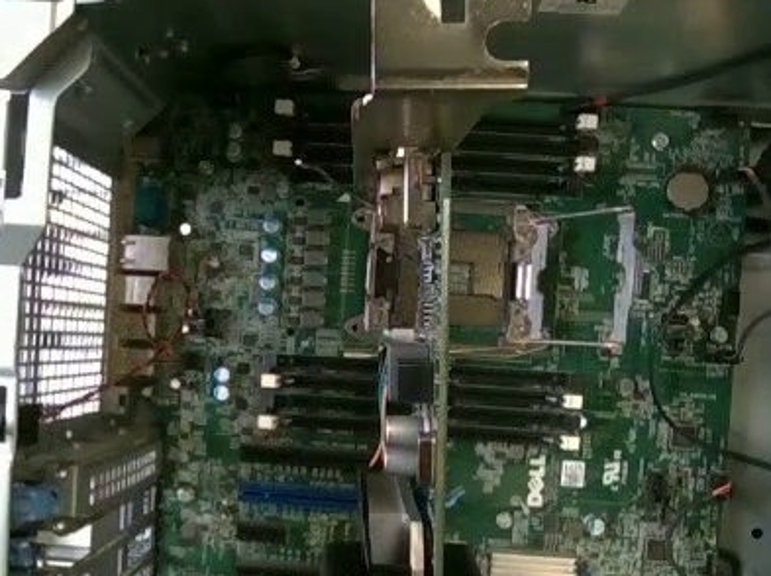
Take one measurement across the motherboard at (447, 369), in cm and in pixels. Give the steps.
True size ≈ 30.0 cm
Edges: (126, 357), (730, 380)
Size in pixels = √((730 - 126)² + (380 - 357)²) = 604 px
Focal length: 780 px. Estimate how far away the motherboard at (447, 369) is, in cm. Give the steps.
Depth = focal length · true size / size in pixels = 780 · 30.0 / 604 = 38.7 cm
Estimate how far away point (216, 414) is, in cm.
40.1
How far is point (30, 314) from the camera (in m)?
0.267
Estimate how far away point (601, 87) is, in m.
0.358
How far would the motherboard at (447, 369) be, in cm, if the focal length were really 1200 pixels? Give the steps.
Depth = focal length · true size / size in pixels = 1200 · 30.0 / 604 = 59.6 cm
